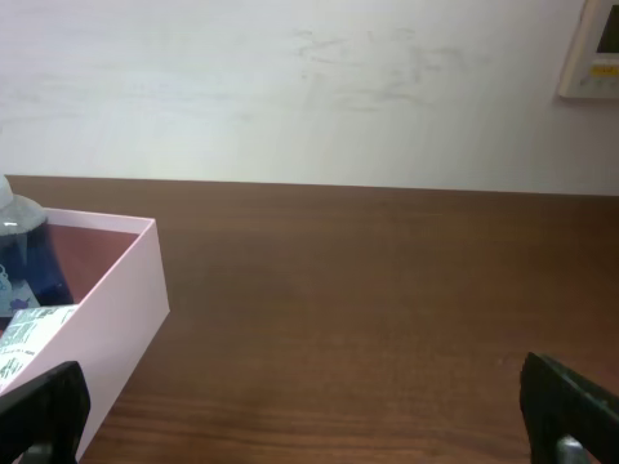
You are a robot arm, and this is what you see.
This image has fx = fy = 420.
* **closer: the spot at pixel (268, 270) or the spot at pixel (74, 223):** the spot at pixel (74, 223)
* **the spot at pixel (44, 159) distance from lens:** 23.9 in
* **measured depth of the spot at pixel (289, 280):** 16.3 in
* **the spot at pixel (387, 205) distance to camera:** 22.7 in
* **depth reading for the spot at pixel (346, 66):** 21.5 in
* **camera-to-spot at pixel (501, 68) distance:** 21.6 in
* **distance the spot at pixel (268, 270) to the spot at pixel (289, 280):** 1.1 in
